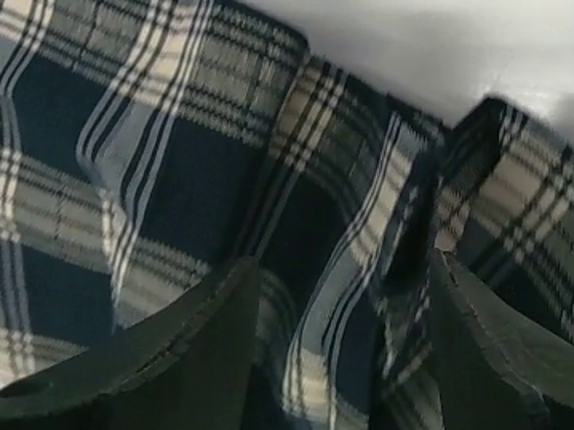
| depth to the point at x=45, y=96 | 25 centimeters |
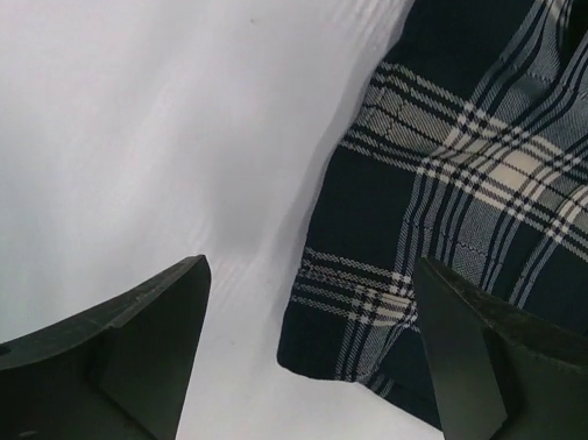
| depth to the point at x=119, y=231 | 21 centimeters |
